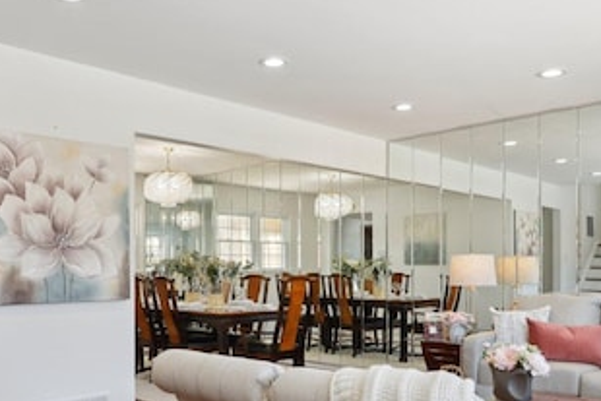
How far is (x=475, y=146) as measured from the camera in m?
6.70

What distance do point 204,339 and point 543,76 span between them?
357 centimetres

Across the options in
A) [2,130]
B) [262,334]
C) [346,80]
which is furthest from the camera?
[262,334]

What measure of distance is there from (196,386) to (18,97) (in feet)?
8.06

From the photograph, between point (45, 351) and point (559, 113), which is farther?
point (559, 113)

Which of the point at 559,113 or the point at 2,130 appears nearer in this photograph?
the point at 2,130

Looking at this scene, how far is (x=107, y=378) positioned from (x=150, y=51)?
7.03 feet

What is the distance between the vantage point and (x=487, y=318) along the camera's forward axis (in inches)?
275

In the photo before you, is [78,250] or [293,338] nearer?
[78,250]

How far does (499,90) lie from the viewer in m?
4.86

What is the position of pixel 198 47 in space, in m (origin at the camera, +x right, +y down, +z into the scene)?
(-0.63, -0.91, 3.75)

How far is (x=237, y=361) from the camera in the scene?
1979 mm

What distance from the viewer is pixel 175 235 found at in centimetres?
746

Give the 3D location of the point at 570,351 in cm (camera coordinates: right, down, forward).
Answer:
(189, 108, 422)

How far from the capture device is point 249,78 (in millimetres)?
4389

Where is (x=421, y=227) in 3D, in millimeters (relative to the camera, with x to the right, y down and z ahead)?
(1393, 344, 7064)

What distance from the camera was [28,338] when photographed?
3511mm

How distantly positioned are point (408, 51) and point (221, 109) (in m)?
1.65

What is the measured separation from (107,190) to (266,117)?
182 centimetres

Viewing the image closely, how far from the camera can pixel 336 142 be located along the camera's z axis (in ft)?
20.1

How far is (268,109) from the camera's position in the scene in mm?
5287

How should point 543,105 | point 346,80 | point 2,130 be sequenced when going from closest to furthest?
1. point 2,130
2. point 346,80
3. point 543,105

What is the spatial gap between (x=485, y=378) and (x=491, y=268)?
0.89m
